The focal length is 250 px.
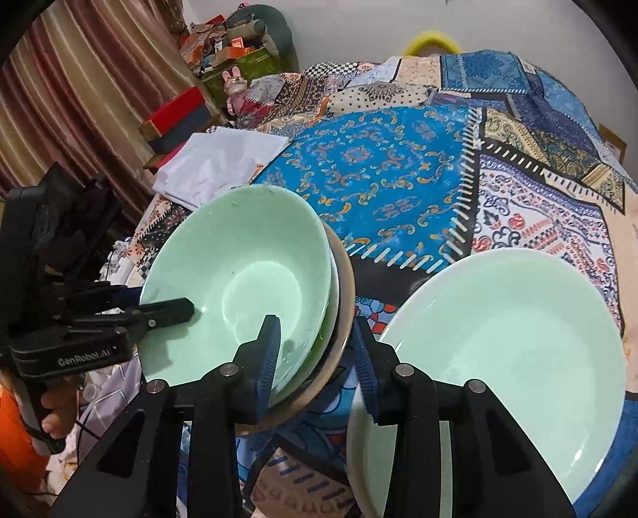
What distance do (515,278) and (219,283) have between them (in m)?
0.201

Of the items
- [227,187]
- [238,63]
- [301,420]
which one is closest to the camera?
[301,420]

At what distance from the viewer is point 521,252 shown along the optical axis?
111mm

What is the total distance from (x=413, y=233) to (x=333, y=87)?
0.837 metres

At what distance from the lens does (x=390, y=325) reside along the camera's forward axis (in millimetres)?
120

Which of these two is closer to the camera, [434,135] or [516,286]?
[516,286]

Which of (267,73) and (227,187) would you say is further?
(267,73)

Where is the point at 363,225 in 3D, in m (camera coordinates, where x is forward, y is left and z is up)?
(0.196, -0.042, 0.032)

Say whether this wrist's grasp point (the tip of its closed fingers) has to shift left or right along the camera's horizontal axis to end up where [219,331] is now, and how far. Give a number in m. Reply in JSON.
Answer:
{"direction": "left", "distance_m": 0.066}

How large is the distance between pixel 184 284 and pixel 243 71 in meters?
1.480

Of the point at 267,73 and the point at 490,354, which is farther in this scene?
the point at 267,73

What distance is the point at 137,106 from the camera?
3.273ft

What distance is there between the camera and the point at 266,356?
0.087 meters

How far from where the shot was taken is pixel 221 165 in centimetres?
60.8

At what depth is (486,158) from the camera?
18.2cm

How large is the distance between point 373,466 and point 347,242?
6.13 inches

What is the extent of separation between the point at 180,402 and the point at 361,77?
0.782 metres

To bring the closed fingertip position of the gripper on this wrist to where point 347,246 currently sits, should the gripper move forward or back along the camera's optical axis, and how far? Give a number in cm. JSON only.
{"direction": "forward", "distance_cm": 6.2}

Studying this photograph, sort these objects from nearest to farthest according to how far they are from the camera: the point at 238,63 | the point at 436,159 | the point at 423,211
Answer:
the point at 423,211, the point at 436,159, the point at 238,63

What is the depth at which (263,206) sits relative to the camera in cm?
14.9

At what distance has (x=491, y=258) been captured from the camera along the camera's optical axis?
11.7 centimetres

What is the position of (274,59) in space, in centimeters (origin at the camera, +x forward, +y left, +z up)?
(115.3, 23.7, 130.3)

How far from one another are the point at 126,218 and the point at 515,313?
181.6cm

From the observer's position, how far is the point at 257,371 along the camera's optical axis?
0.255 feet

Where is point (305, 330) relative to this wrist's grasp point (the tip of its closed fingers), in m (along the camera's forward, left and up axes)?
(0.002, 0.004, 0.000)

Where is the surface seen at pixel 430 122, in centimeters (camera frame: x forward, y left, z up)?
(24.2, -14.7, 17.6)

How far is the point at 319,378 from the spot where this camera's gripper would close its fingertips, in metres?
0.031
